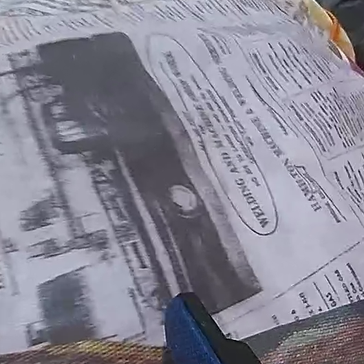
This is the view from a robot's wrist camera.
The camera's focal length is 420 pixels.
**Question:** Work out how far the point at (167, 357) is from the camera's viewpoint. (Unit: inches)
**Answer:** That's 5.5 inches.

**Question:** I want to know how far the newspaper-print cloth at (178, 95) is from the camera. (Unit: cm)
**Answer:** About 22.4 centimetres.

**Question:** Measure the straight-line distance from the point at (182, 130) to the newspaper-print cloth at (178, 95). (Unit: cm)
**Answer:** That's roughly 2.6 centimetres.

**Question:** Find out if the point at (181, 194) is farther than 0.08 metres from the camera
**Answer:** yes

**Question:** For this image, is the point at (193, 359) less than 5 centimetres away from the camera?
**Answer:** no

